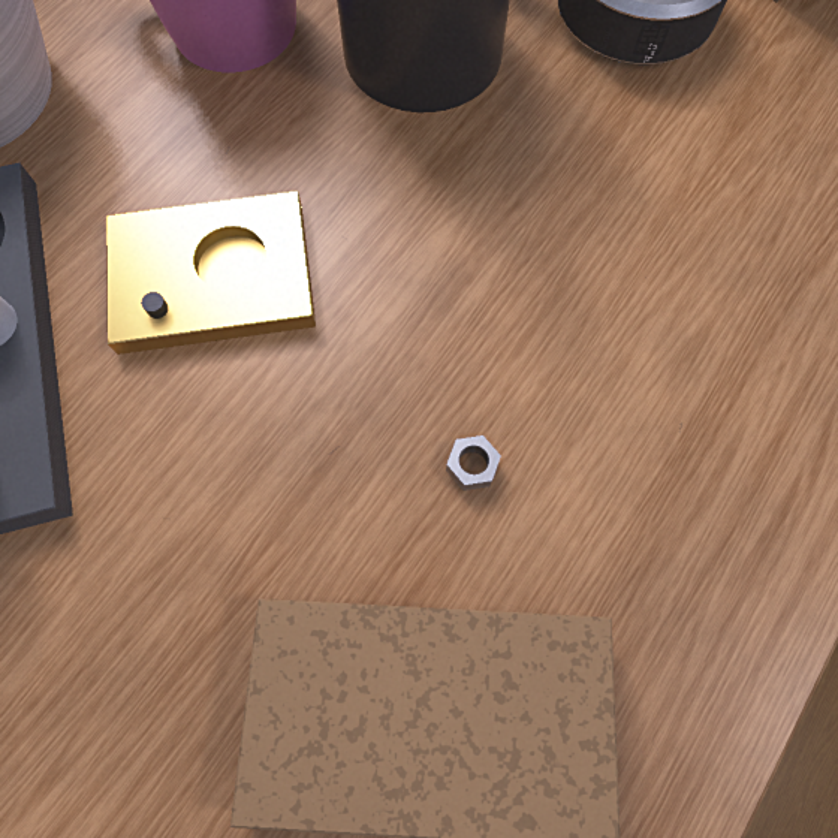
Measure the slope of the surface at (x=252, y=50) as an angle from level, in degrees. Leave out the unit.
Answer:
81
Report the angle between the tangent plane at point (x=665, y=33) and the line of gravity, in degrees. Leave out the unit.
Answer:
0
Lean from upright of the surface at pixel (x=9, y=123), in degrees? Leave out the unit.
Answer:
15
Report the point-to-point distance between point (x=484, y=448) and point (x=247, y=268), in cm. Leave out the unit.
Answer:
14
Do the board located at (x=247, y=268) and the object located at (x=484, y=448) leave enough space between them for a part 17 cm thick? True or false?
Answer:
False
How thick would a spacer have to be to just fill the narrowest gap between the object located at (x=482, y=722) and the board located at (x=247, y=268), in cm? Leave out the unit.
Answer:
12
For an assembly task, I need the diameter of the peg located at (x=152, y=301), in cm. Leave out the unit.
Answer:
1
